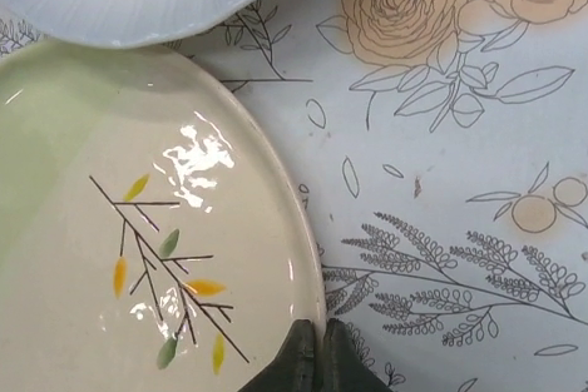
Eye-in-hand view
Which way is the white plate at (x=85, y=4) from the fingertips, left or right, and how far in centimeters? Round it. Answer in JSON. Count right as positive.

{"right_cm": -7}

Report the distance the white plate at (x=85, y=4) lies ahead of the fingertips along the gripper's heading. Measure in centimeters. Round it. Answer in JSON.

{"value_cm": 8}

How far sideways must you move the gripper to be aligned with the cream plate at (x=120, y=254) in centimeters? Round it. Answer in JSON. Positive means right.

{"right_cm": -7}

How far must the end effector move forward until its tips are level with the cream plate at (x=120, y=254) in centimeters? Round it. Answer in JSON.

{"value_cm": 4}

